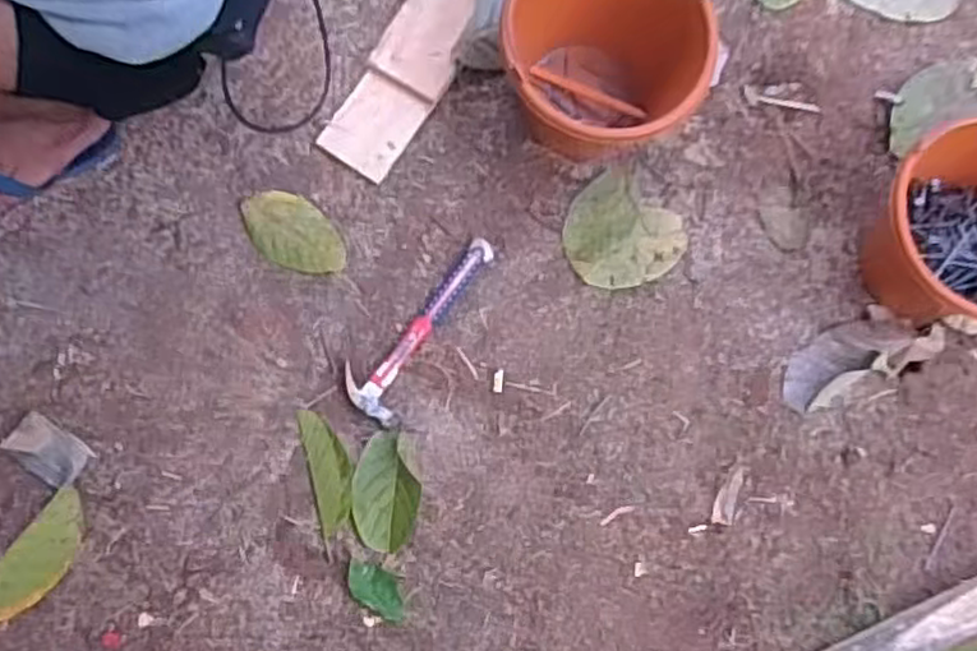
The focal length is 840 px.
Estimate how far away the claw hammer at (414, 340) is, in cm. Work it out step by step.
Edges: (479, 237), (367, 418)
True size across the line of sight ~ 27.2 cm
Size in pixels = sqrt((479 - 367)**2 + (418 - 237)**2) = 213 px
Depth = focal length * true size / size in pixels = 840 * 27.2 / 213 = 107.3 cm
